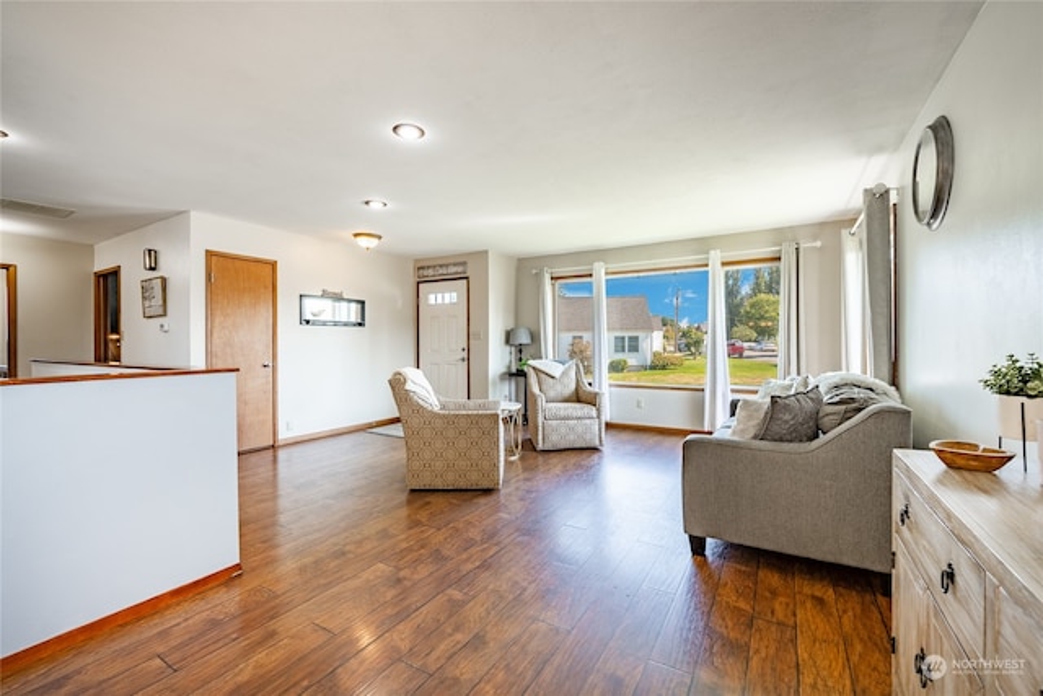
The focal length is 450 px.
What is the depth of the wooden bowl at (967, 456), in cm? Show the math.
Opposite edges: (929, 446), (1014, 457)
Actual size ~ 21.3 cm
Size in pixels = sqrt((1014 - 929)**2 + (457 - 446)**2) = 86 px
Depth = focal length * actual size / size in pixels = 450 * 21.3 / 86 = 111.5 cm
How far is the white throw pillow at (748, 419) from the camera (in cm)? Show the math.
Opposite edges: (756, 398), (742, 439)
Actual size ~ 23.0 cm
Size in pixels = sqrt((756 - 742)**2 + (439 - 398)**2) = 43 px
Depth = focal length * actual size / size in pixels = 450 * 23.0 / 43 = 240.7 cm
